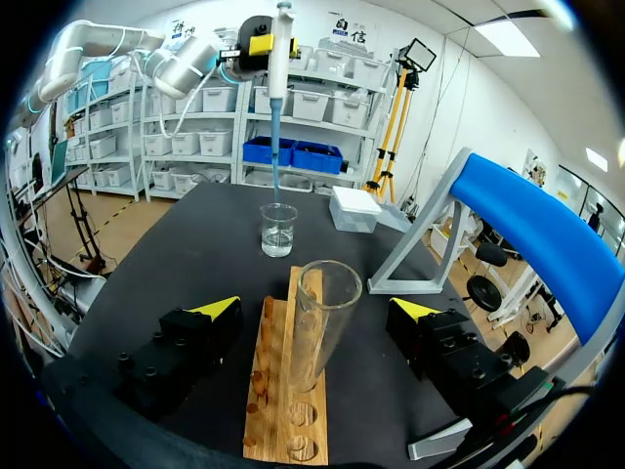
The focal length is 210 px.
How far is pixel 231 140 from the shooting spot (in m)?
1.78

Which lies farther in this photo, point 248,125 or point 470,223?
point 470,223

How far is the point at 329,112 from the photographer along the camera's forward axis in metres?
1.53

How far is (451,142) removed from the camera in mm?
2085

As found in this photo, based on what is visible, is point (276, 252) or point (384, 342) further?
point (276, 252)

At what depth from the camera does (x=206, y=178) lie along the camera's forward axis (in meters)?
1.81

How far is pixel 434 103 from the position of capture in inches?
71.78

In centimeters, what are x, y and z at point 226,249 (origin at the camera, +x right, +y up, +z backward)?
(-17.3, -4.0, -36.6)

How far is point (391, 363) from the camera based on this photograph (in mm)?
222

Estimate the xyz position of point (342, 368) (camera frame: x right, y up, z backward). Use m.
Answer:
(0.032, -0.176, -0.213)

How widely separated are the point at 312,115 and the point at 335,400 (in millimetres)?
1674

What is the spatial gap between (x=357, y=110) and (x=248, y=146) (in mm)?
934

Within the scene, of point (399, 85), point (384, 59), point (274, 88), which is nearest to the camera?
point (274, 88)

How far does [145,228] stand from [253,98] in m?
1.54

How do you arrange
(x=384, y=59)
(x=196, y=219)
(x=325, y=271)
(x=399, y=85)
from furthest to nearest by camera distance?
(x=384, y=59), (x=399, y=85), (x=196, y=219), (x=325, y=271)

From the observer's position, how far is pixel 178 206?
45.5cm

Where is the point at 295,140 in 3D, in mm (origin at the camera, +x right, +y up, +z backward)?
(-227, 937, -2044)

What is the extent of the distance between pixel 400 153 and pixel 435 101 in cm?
84.8

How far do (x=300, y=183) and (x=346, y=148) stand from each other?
0.65 metres

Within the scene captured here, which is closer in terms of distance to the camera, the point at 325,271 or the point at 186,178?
the point at 325,271

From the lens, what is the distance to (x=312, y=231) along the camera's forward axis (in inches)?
18.76

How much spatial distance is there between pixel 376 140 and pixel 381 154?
0.573ft

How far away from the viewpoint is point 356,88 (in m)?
1.58
